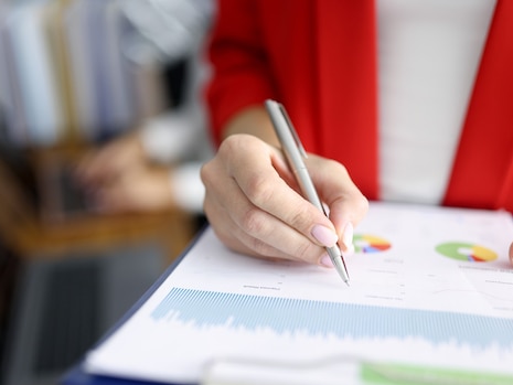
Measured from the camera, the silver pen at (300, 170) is 436 millimeters away.
